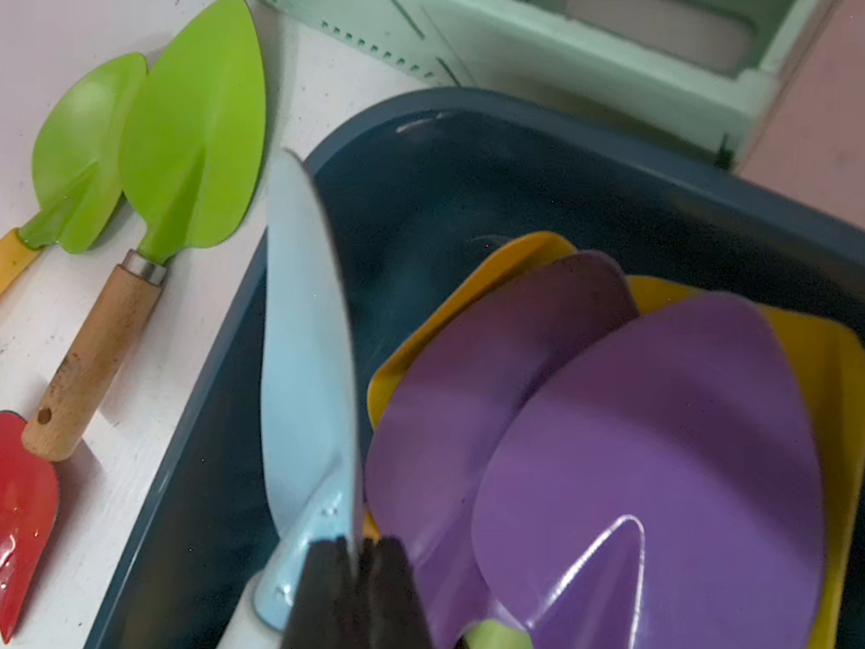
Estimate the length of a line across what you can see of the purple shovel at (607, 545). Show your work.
Real size ≈ 8.2 cm
Opposite edges: (487, 584), (820, 479)
Size in the image = √((820 - 487)² + (584 - 479)²) = 349 px
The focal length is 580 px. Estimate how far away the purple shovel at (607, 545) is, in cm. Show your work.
Distance = focal length × real size / size in the image = 580 × 8.2 / 349 = 13.6 cm
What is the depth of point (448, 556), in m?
0.16
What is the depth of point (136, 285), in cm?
25.4
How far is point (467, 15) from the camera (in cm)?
12.6
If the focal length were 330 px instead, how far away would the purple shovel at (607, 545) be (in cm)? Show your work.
Distance = focal length × real size / size in the image = 330 × 8.2 / 349 = 7.8 cm
